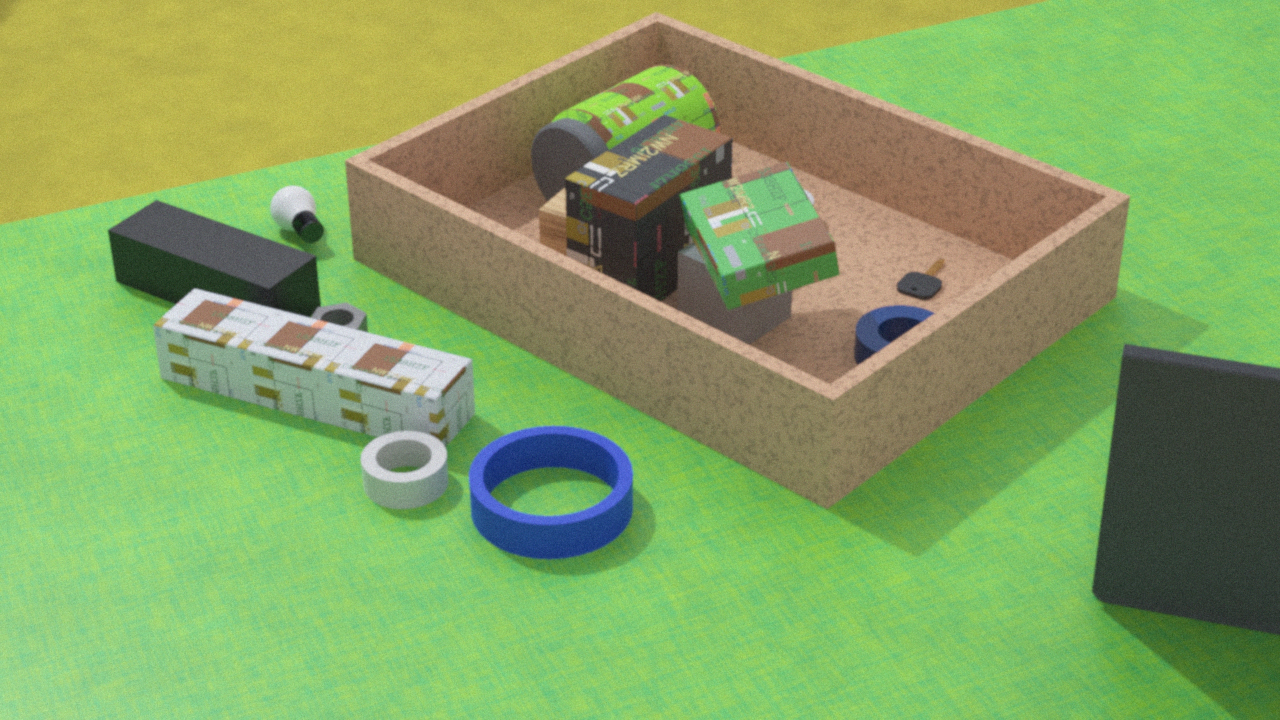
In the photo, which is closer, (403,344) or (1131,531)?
(1131,531)

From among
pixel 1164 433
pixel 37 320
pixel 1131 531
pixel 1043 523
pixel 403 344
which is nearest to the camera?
pixel 1164 433

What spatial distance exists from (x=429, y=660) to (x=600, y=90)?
1.853 feet

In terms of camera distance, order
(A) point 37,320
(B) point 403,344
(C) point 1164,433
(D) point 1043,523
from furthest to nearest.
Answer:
1. (A) point 37,320
2. (B) point 403,344
3. (D) point 1043,523
4. (C) point 1164,433

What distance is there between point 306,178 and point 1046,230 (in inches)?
20.33

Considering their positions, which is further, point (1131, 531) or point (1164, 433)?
point (1131, 531)

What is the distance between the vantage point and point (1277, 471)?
3.412ft

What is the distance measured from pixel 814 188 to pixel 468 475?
0.394 meters

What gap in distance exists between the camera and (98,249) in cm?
146.8

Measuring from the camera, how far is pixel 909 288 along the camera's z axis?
1.414 meters

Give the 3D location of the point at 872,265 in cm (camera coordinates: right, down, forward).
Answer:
(15.3, -6.2, 144.4)

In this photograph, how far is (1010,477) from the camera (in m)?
1.257

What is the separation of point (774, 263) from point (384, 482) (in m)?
0.266

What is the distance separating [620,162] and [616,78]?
0.208 m

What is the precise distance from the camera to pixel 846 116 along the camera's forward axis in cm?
149.8

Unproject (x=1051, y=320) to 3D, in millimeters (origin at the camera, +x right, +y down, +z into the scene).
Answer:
(255, -24, 1358)

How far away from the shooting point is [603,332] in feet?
4.282

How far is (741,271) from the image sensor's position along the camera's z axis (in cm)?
129.7

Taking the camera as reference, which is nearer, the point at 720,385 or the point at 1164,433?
the point at 1164,433

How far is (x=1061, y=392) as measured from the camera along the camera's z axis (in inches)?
52.27

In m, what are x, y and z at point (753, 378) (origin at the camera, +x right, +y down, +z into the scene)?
(0.064, 0.010, 1.229)

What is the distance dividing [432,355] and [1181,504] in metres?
0.448

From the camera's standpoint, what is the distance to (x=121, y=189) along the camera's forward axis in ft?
9.066
